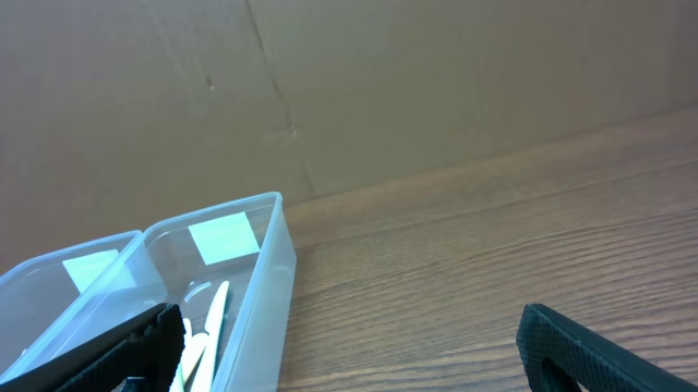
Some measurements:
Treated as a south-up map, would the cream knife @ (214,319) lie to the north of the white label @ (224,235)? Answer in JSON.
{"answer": "yes"}
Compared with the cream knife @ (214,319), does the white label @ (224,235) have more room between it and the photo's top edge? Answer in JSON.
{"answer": "no"}
